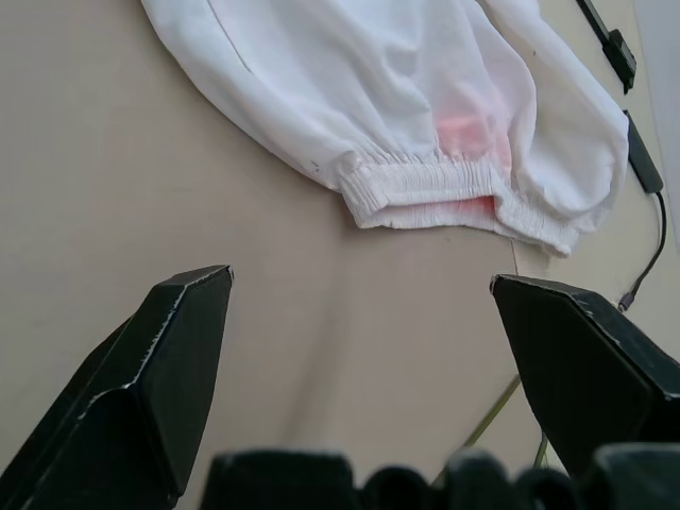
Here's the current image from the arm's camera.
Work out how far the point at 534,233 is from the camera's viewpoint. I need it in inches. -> The depth is 12.4 inches.
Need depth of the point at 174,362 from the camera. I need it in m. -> It's 0.065 metres away.
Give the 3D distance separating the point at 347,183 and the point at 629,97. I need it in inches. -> I get 21.3 inches.
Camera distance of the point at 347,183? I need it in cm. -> 20.6 centimetres, roughly.
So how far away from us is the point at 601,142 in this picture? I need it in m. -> Its depth is about 0.313 metres.
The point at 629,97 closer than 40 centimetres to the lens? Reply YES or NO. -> NO
